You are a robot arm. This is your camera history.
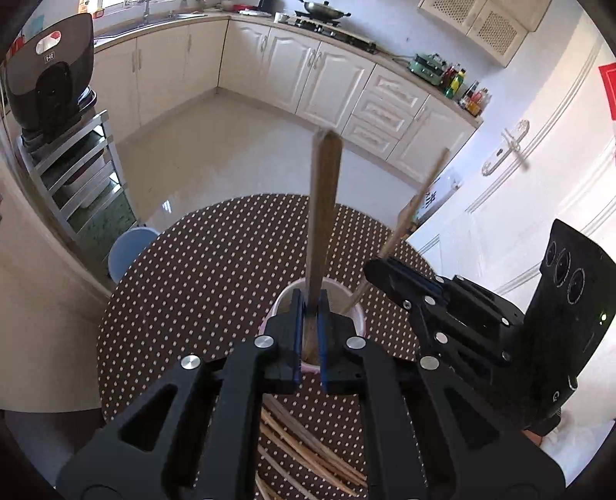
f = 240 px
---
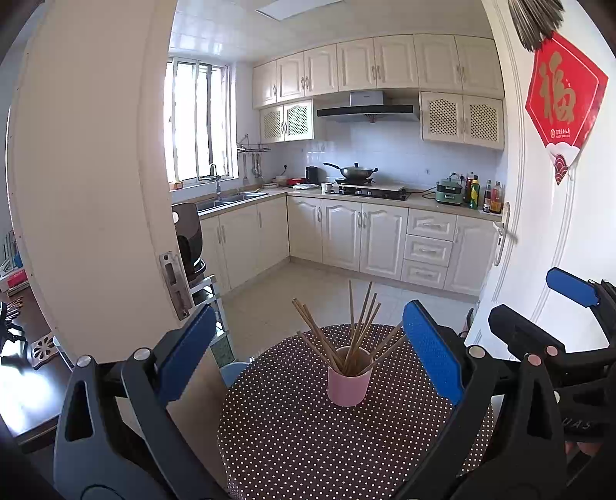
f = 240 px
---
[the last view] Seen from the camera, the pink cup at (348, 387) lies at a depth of 338 mm.
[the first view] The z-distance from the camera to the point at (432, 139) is 1373 mm.
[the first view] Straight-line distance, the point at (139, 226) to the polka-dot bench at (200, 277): 834 mm.
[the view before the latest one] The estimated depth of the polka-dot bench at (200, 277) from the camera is 267 mm.
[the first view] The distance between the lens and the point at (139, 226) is 836 mm.
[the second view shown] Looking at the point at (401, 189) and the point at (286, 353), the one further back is the point at (401, 189).
